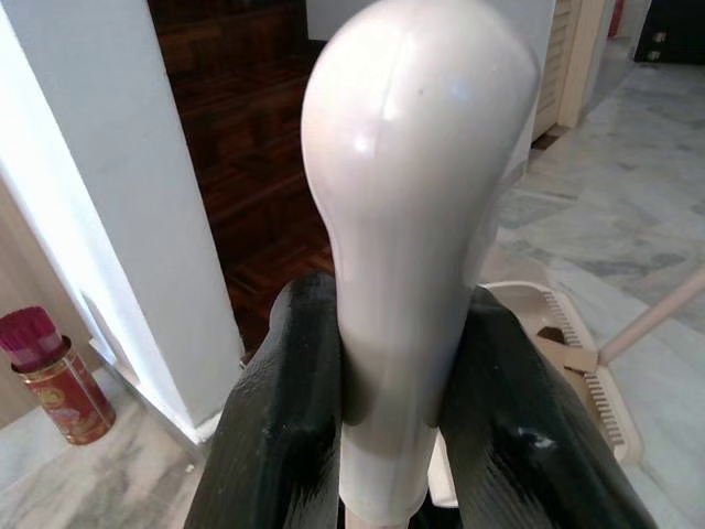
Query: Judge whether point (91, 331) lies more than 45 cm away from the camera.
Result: Yes
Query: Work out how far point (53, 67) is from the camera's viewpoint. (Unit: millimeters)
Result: 493 mm
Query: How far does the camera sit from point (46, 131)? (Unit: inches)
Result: 21.5 in
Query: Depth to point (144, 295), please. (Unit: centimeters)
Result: 68.1 cm
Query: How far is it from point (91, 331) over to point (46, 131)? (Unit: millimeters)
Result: 676 mm
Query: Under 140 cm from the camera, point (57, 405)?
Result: Yes
